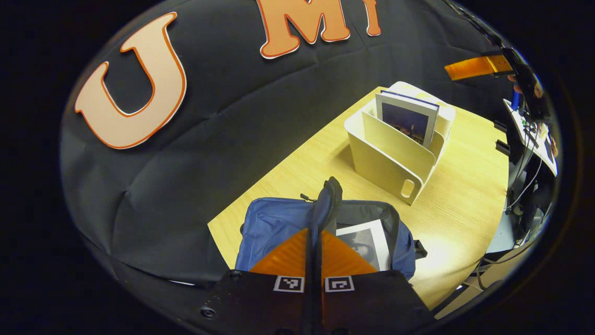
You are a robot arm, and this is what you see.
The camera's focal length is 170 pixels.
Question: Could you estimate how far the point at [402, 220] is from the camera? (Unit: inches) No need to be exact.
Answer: 13 inches.

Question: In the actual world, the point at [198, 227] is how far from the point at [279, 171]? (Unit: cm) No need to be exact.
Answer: 37 centimetres.

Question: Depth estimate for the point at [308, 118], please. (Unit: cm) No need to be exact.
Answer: 55 centimetres.

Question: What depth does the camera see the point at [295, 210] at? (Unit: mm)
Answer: 375 millimetres.

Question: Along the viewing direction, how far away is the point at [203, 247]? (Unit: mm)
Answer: 494 millimetres.

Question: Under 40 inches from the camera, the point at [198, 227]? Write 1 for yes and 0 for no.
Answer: 1

